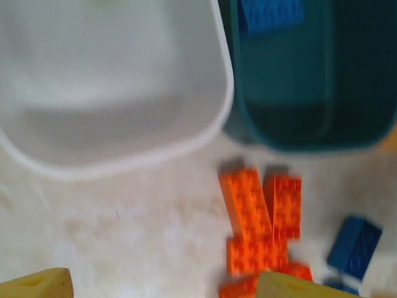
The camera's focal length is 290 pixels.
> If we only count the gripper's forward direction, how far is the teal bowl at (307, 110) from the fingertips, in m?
0.23 m
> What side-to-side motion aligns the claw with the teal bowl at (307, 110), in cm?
right 15 cm
